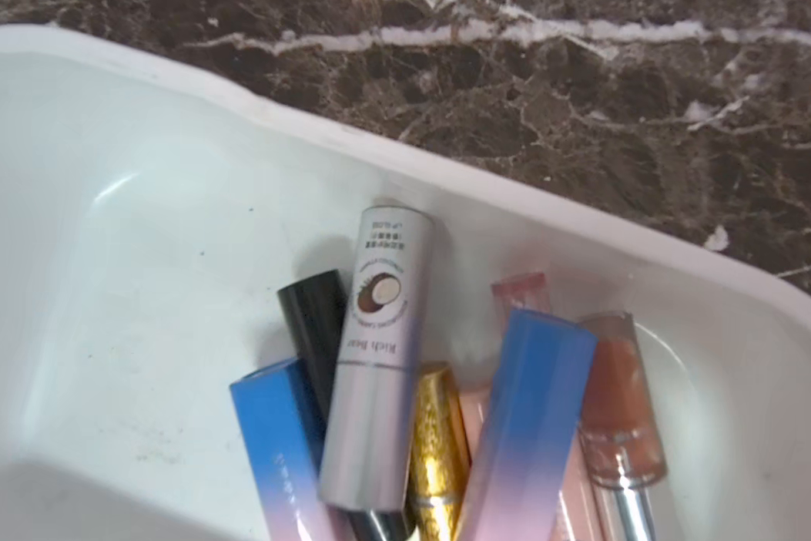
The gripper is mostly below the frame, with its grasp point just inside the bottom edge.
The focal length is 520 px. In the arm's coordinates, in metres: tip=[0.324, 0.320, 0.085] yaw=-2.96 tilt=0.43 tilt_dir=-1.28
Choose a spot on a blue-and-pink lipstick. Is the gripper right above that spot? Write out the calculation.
Blue-and-pink lipstick: pixel (520, 447)
Where the gripper would land: (460, 411)
Error right in the image ≈ 0.016 m
Error up in the image ≈ 0.000 m
Image right, in the arm's axes = (cos(yaw), sin(yaw)) = (cos(-2.96), sin(-2.96)) = (-0.984, -0.181)
Image up, in the arm's axes = (-sin(yaw), cos(yaw)) = (0.181, -0.984)
Move = error right × image right + error up × image up = 0.016 × (-0.984, -0.181) + 0.000 × (0.181, -0.984) = (-0.016, -0.003) m
Goal = tip + move = (0.324, 0.320) + (-0.016, -0.003) = (0.308, 0.317) m
Distance to move = √((-0.016)² + (-0.003)²) = 0.016 m
Lined up (within 0.02 m)? 0.016 < 0.02, so yes
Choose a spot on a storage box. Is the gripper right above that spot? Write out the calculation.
Storage box: pixel (32, 42)
Where the gripper would land: (460, 411)
Error right in the image ≈ -0.091 m
Error up in the image ≈ 0.090 m
Image right, in the arm's axes = (cos(yaw), sin(yaw)) = (cos(-2.96), sin(-2.96)) = (-0.984, -0.181)
Image up, in the arm's axes = (-sin(yaw), cos(yaw)) = (0.181, -0.984)
Move = error right × image right + error up × image up = -0.091 × (-0.984, -0.181) + 0.090 × (0.181, -0.984) = (0.106, -0.072) m
Goal = tip + move = (0.324, 0.320) + (0.106, -0.072) = (0.430, 0.248) m
Distance to move = √(0.106² + (-0.072)²) = 0.128 m
Lined up (within 0.02 m)? 0.128 ≥ 0.02, so no
